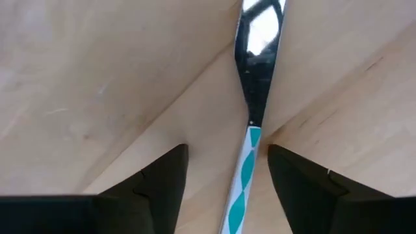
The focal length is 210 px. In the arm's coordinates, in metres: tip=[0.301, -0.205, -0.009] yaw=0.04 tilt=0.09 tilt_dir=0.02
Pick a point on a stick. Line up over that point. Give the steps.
Stick: at (244, 175)
Spot straight below the gripper: (229, 155)
Gap right in the image ≈ 0.008 m
Gap up in the image ≈ -0.009 m
Image right, in the arm's axes = (cos(yaw), sin(yaw)) = (cos(0.04), sin(0.04)) = (0.999, 0.040)
Image up, in the arm's axes = (-sin(yaw), cos(yaw)) = (-0.040, 0.999)
Move = gap right · image right + gap up · image up = 0.008 · (0.999, 0.040) + (-0.009) · (-0.040, 0.999) = (0.008, -0.009) m
Goal = tip + move = (0.301, -0.205) + (0.008, -0.009) = (0.309, -0.214) m
Length of the move = √(0.008² + (-0.009)²) = 0.012 m
Lined up already (within 0.02 m)? 0.012 < 0.02, so yes
